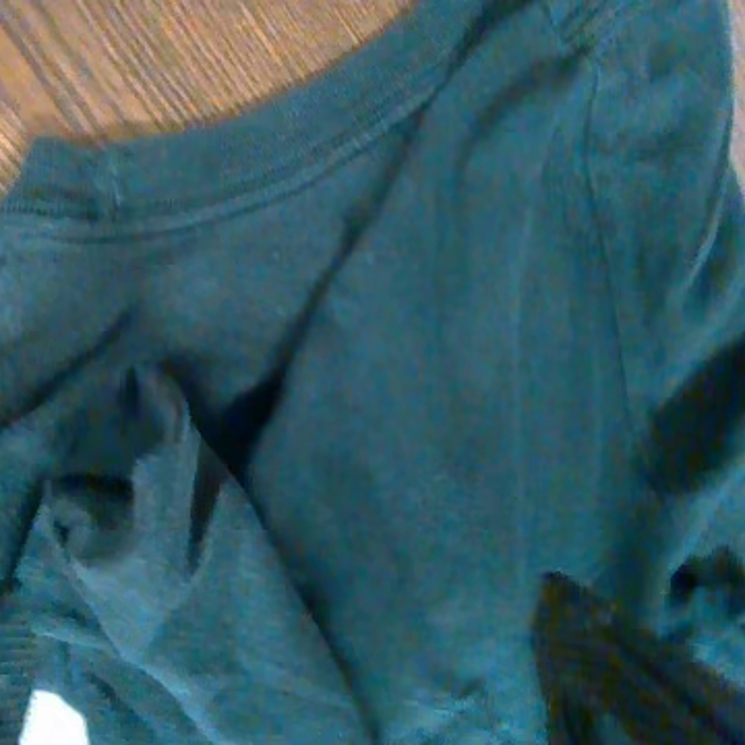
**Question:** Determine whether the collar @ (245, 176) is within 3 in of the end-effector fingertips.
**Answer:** No.

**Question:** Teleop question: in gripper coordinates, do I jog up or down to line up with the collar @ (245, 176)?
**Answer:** Up.

